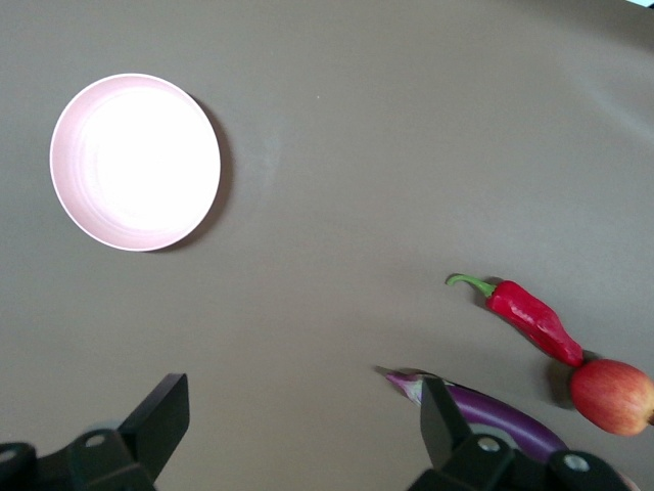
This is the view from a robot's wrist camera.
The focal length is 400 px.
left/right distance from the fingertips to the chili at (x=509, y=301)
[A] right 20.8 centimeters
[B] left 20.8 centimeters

A

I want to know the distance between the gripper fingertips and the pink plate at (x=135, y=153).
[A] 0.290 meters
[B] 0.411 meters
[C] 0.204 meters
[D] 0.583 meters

B

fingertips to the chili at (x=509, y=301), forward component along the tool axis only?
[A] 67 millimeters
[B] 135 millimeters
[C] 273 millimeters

C

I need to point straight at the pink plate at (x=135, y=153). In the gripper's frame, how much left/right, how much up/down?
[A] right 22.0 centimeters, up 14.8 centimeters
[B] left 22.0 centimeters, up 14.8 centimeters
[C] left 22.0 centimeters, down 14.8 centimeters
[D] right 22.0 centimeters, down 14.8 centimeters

B

